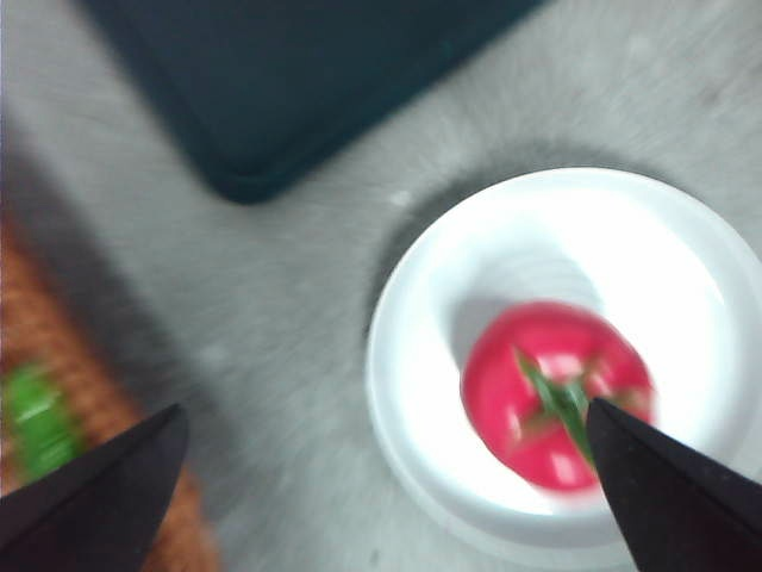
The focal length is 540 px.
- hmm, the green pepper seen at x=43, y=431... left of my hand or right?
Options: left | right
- left
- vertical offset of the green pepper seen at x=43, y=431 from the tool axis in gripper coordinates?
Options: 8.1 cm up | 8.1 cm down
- 8.1 cm down
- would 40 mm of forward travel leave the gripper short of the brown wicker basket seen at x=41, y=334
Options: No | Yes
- Yes
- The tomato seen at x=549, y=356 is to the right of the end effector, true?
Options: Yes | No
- Yes
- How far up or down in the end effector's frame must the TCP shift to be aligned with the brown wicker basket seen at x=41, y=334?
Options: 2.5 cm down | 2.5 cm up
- 2.5 cm down
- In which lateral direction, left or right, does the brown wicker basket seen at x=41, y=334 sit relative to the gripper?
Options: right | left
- left
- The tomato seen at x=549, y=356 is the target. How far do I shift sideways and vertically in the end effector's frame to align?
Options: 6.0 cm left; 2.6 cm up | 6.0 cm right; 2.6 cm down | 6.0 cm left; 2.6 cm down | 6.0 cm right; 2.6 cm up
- 6.0 cm right; 2.6 cm down
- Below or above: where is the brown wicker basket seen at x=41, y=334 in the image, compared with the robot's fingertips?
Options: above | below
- above
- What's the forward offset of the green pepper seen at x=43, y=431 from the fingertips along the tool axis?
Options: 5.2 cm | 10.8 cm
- 10.8 cm
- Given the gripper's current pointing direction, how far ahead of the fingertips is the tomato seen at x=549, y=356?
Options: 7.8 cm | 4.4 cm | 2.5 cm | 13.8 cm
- 7.8 cm
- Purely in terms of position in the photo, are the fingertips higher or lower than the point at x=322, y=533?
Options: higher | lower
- higher
